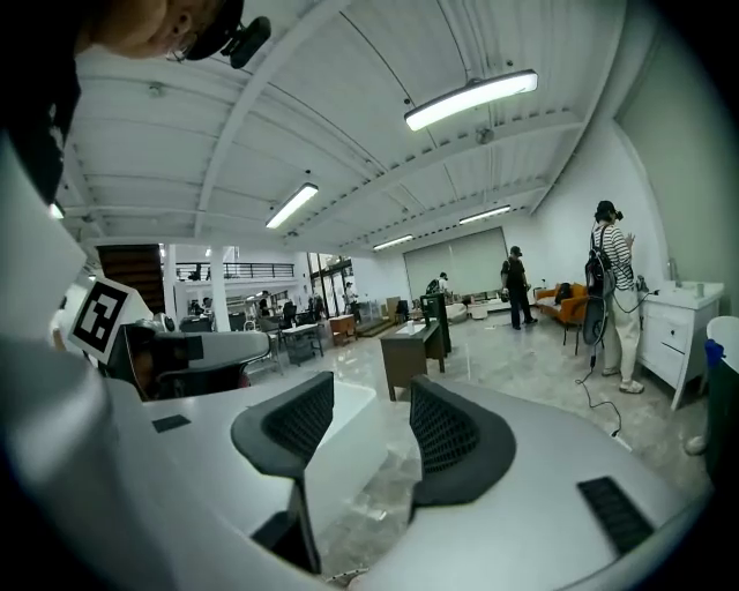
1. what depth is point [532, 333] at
2.49 m
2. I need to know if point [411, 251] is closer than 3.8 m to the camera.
no
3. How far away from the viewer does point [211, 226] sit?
2.56 m
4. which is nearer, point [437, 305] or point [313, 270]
point [437, 305]
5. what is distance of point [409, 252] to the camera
5.62 m
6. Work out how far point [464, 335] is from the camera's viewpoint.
3.49 m
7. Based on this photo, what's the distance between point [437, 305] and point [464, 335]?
1.48 m
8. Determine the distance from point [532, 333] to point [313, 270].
5.89 m
